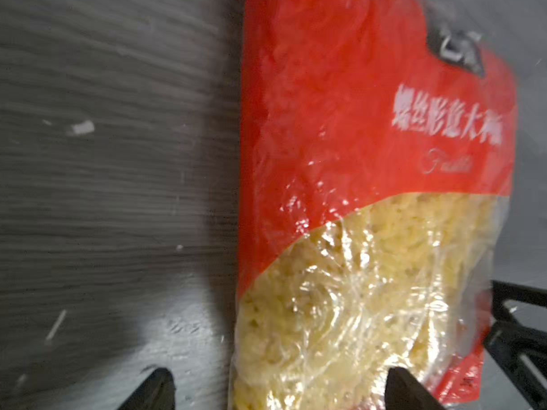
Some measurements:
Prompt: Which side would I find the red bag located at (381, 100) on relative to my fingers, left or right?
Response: right

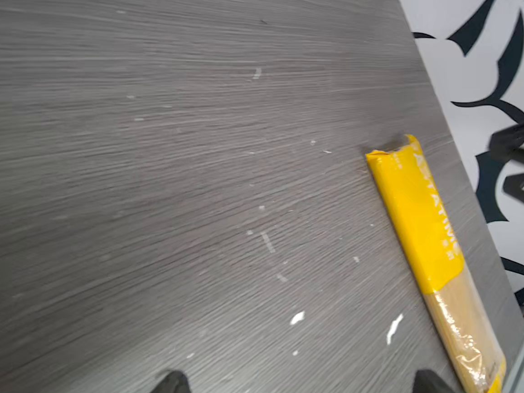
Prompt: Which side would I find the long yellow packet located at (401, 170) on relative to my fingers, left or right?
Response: right

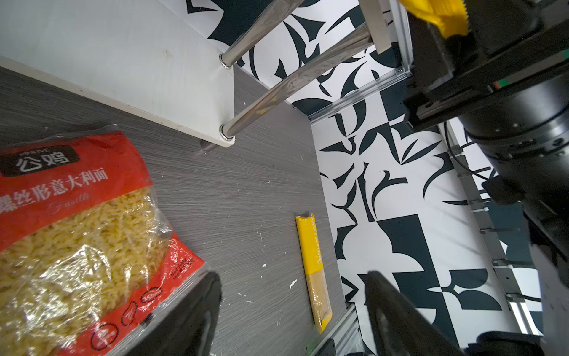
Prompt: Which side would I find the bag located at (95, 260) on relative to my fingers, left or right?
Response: left

